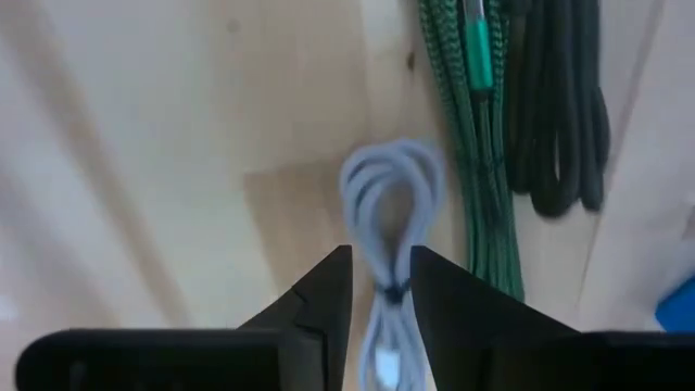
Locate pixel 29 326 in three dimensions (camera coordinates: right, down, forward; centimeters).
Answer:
(-11.5, 4.6, 12.6)

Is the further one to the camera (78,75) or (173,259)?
(173,259)

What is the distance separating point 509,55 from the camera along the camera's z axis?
0.105 metres

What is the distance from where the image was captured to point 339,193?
0.120 metres

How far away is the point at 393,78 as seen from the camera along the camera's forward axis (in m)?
0.104

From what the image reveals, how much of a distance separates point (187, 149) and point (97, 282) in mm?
62

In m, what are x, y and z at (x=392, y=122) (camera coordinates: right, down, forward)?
(0.014, -0.024, 0.110)

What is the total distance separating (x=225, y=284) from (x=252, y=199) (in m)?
0.037

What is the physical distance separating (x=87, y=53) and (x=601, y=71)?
5.88 inches

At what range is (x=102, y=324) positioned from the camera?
13.1cm

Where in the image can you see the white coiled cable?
(388, 206)

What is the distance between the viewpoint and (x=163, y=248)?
119 mm

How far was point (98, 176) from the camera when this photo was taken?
10.4 centimetres

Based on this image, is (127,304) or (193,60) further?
(127,304)

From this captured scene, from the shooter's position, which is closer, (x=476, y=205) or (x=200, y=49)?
(x=200, y=49)

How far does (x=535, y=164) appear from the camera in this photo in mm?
115

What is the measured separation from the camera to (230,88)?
0.098 m

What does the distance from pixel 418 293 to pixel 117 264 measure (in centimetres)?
10.1
